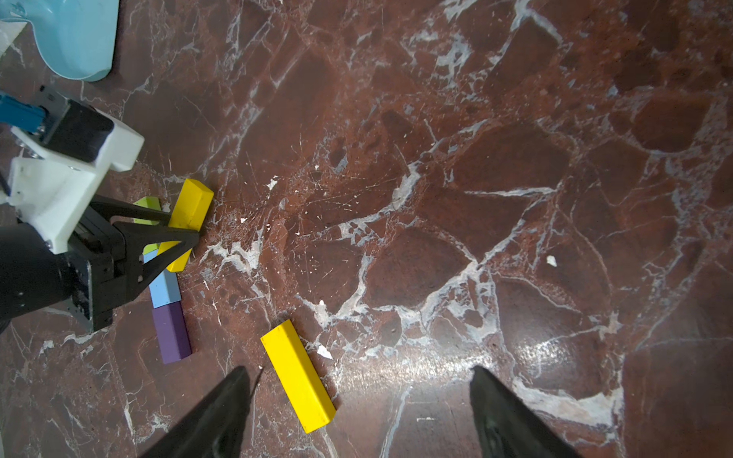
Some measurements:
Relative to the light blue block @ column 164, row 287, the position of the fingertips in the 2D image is lower.
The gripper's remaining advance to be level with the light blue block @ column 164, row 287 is 171 millimeters.
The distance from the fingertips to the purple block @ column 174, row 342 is 294 millimeters.
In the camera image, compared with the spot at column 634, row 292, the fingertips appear lower.
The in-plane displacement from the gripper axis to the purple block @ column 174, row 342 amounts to 210 millimeters to the left and 148 millimeters down.
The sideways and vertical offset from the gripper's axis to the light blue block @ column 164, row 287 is 224 millimeters to the left and 99 millimeters down.
